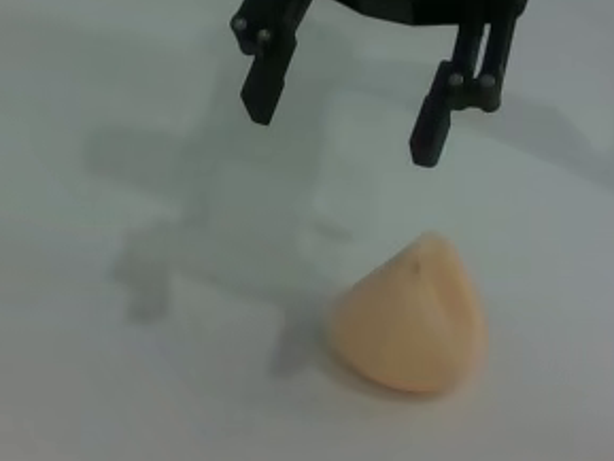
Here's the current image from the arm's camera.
[INFO] real distance the point at (x=58, y=175) to the point at (x=230, y=224): 8 centimetres
[INFO] the point at (x=58, y=175) observed depth: 58 centimetres
[INFO] distance camera to the point at (x=319, y=309): 53 centimetres
